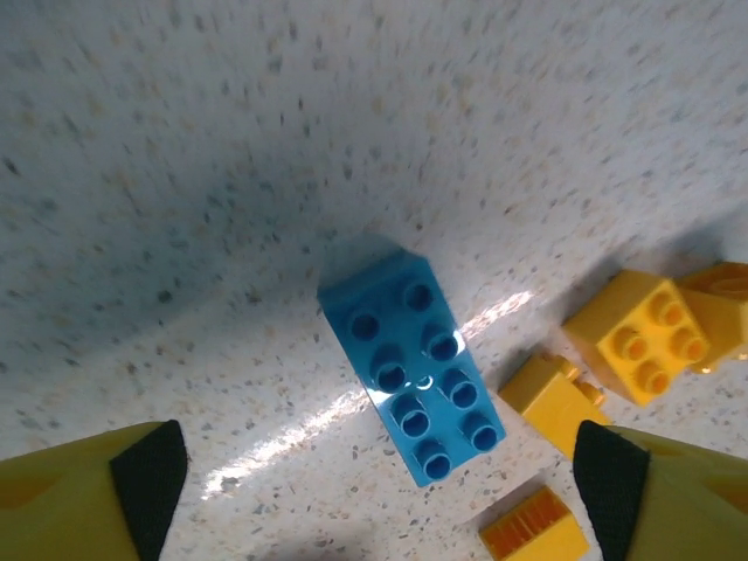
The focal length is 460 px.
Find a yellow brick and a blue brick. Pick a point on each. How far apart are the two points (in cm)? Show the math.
Yellow brick: pixel (637, 333), depth ≈ 14.0 cm
Blue brick: pixel (388, 314), depth ≈ 12.4 cm
Difference in the image plane ≈ 7.8 cm
Depth difference = 14.0 − 12.4 = 1.6 cm
Distance = √(difference in the image plane² + depth difference²) = √(7.8² + 1.6²) = 8.0 cm
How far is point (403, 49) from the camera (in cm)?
13.0
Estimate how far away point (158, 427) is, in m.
0.084
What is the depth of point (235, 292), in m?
0.132
